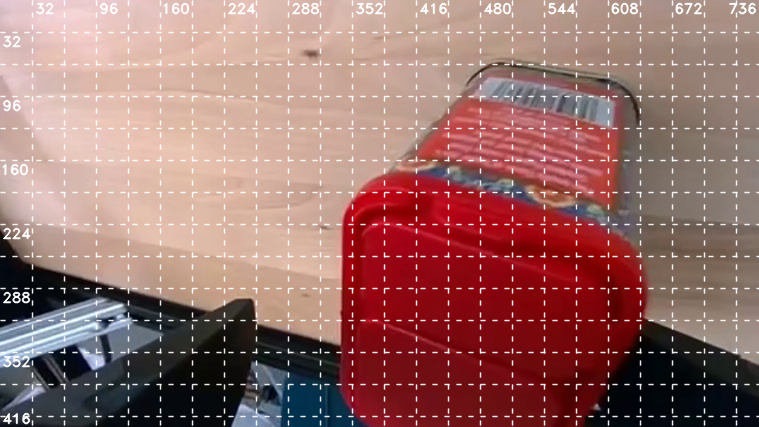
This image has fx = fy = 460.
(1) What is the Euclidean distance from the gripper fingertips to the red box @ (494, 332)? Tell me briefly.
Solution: Roughly 35 mm.
